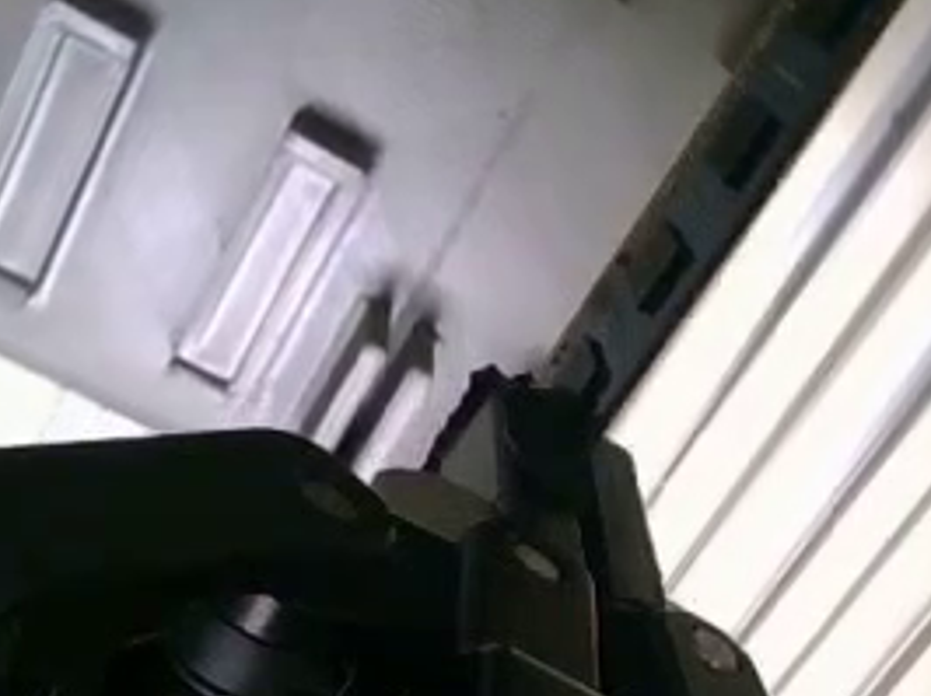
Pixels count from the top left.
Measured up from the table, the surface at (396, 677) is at 18.3 cm.
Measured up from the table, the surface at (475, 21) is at 0.0 cm.
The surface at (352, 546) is 18.0 cm above the table.
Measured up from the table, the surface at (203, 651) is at 18.7 cm.
